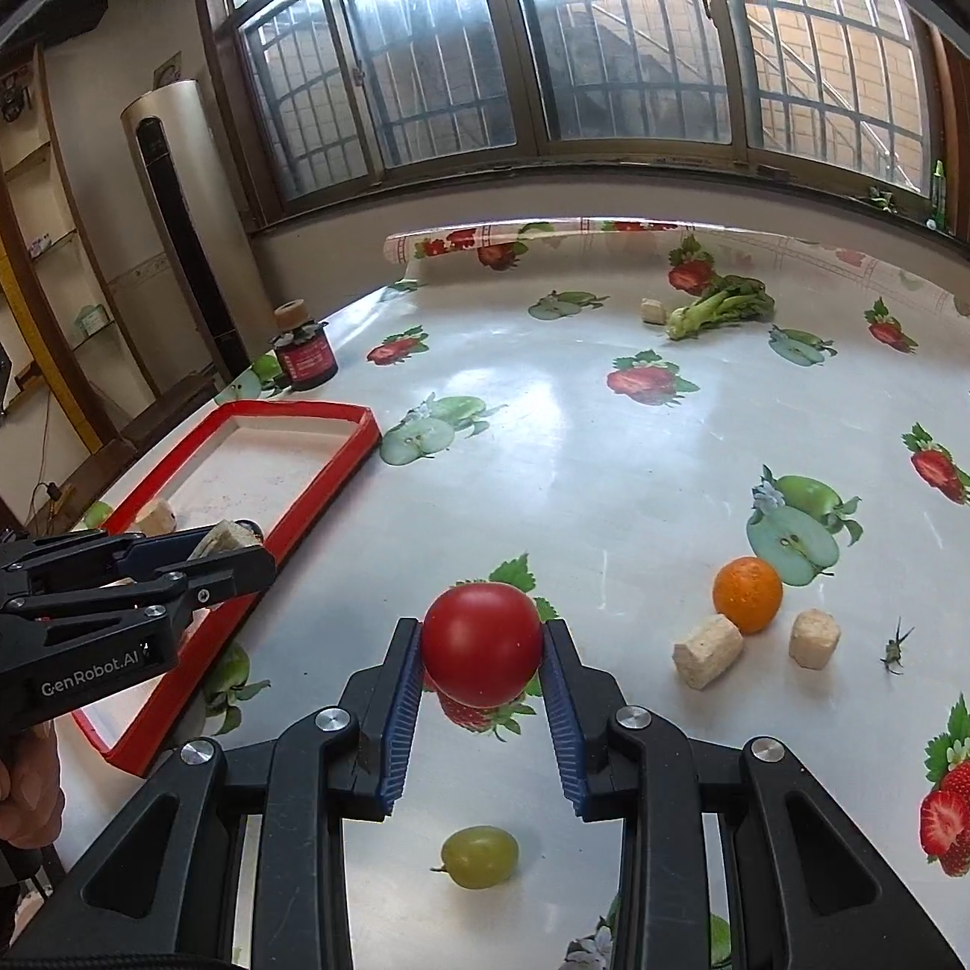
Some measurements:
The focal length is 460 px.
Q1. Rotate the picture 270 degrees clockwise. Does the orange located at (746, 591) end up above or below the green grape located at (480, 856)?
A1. Above.

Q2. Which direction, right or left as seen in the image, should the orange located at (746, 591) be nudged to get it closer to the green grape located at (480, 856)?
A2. Left.

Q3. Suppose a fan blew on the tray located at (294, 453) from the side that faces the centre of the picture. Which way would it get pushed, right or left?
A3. Left.

